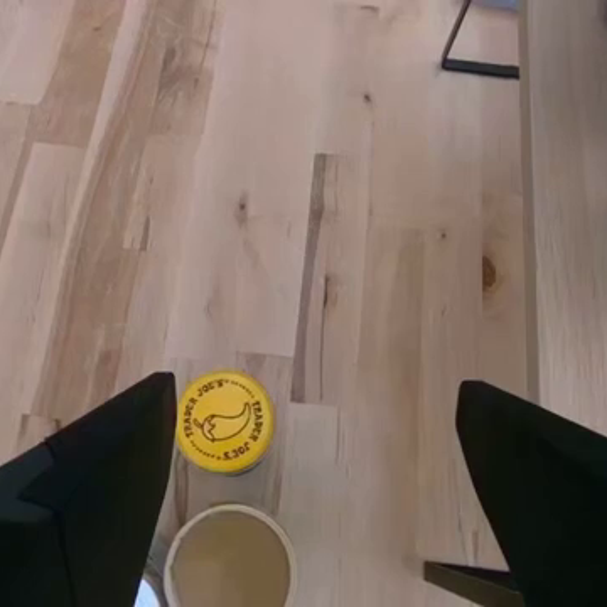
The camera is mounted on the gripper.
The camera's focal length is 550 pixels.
Measured from the fingertips in the gripper frame, the yellow lid lies 3.2 centimeters to the left, 8.2 centimeters down and 13.2 centimeters forward.
